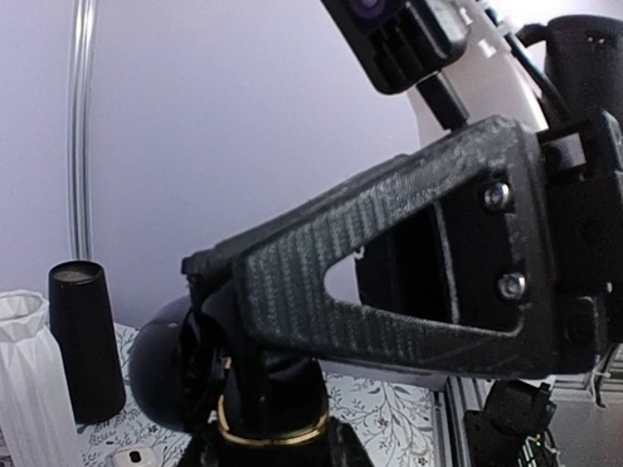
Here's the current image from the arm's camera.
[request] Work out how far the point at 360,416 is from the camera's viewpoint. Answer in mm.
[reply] Depth: 596 millimetres.
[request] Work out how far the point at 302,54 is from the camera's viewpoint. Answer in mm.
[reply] Depth: 625 millimetres.
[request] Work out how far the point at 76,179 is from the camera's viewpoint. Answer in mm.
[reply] Depth: 725 millimetres.
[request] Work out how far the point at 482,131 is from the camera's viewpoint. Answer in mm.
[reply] Depth: 92 millimetres.
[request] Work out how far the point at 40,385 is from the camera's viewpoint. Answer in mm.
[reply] Depth: 314 millimetres.
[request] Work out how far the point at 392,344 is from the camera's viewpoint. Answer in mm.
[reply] Depth: 77 millimetres.
